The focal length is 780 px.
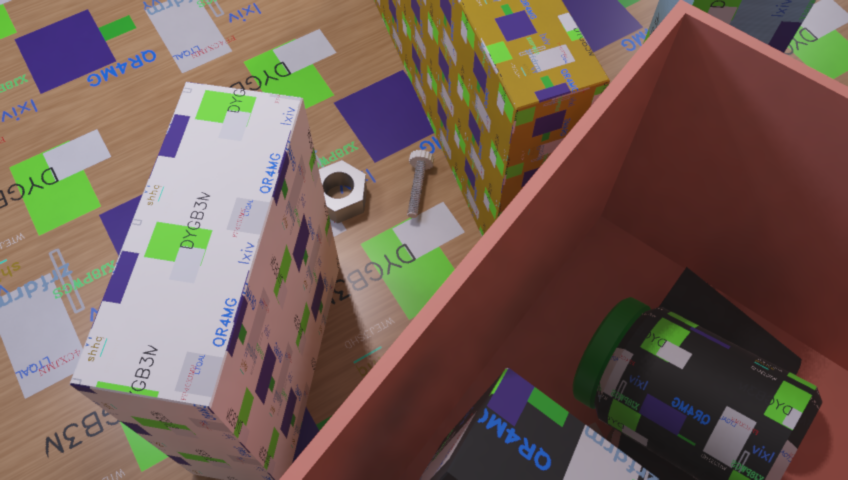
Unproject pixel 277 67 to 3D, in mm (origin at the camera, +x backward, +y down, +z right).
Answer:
(-668, -147, -125)

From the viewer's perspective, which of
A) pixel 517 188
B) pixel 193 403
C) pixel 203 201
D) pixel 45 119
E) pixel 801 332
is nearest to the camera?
pixel 193 403

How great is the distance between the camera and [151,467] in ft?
1.692

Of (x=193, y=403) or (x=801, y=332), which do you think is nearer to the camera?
(x=193, y=403)

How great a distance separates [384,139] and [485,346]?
0.712 feet

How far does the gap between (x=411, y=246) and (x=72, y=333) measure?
0.251 meters

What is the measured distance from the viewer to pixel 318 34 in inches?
26.95

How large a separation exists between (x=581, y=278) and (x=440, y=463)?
0.855ft

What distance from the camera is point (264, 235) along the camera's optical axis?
1.218 feet

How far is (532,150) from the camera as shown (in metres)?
0.470

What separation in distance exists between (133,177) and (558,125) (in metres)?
0.348

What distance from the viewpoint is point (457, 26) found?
48.0 centimetres

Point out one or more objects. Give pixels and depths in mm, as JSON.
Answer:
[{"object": "nut", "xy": [348, 179], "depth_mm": 603}, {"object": "bolt", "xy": [420, 166], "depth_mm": 608}]

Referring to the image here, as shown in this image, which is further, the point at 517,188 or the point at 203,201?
the point at 517,188

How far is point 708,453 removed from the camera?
1.340ft

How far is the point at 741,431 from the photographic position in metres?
0.399

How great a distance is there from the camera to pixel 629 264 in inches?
22.83

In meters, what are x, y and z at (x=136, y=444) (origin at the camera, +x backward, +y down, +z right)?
(-0.523, 0.136, -0.192)
